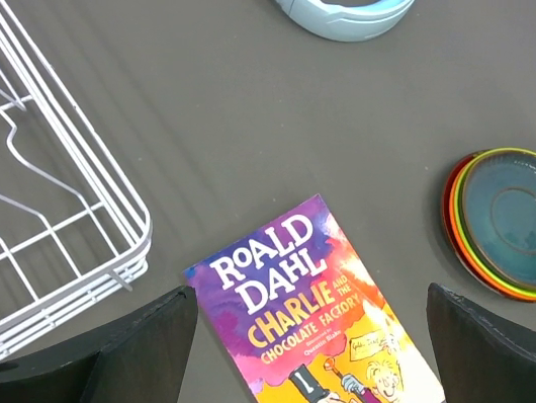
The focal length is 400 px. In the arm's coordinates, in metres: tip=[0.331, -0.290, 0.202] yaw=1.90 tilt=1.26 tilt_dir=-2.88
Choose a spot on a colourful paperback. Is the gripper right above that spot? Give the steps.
Colourful paperback: at (339, 380)
Going straight down, the gripper lands at: (264, 349)
Error right in the picture ≈ 0.058 m
Error up in the picture ≈ -0.021 m
Picture right, in the arm's axes = (cos(yaw), sin(yaw)) = (cos(1.90), sin(1.90)) = (-0.323, 0.946)
Picture up, in the arm's axes = (-sin(yaw), cos(yaw)) = (-0.946, -0.323)
Move = error right × picture right + error up × picture up = 0.058 × (-0.323, 0.946) + (-0.021) × (-0.946, -0.323) = (0.001, 0.062) m
New position = tip + move = (0.331, -0.290) + (0.001, 0.062) = (0.332, -0.228) m
Distance to move = √(0.001² + 0.062²) = 0.062 m
Lined up (within 0.02 m)? 0.062 ≥ 0.02, so no
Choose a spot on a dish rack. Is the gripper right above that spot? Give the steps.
Dish rack: at (65, 223)
Going straight down, the gripper lands at: (264, 349)
Error right in the picture ≈ -0.163 m
Error up in the picture ≈ 0.092 m
Picture right, in the arm's axes = (cos(yaw), sin(yaw)) = (cos(1.90), sin(1.90)) = (-0.323, 0.946)
Picture up, in the arm's axes = (-sin(yaw), cos(yaw)) = (-0.946, -0.323)
Move = error right × picture right + error up × picture up = -0.163 × (-0.323, 0.946) + 0.092 × (-0.946, -0.323) = (-0.034, -0.184) m
New position = tip + move = (0.331, -0.290) + (-0.034, -0.184) = (0.297, -0.474) m
Distance to move = √((-0.034)² + (-0.184)²) = 0.187 m
Lined up (within 0.02 m)? 0.187 ≥ 0.02, so no
